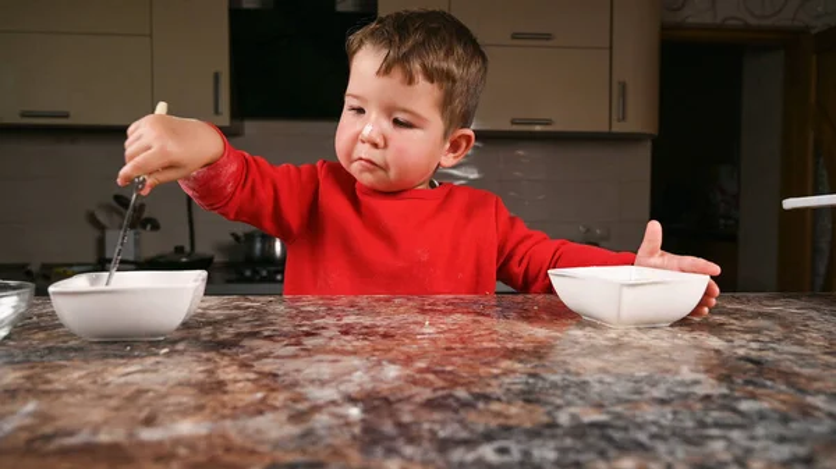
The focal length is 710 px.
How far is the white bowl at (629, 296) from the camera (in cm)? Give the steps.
Opposite edges: (549, 280), (711, 280)
Real size ≈ 15.6 cm
Size in pixels = 711 - 549 = 162 px
Depth = focal length · real size / size in pixels = 710 · 15.6 / 162 = 68.4 cm
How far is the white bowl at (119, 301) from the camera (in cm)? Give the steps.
Opposite edges: (49, 297), (204, 293)
Real size ≈ 12.9 cm
Size in pixels = √((204 - 49)² + (297 - 293)²) = 155 px
Depth = focal length · real size / size in pixels = 710 · 12.9 / 155 = 59.1 cm
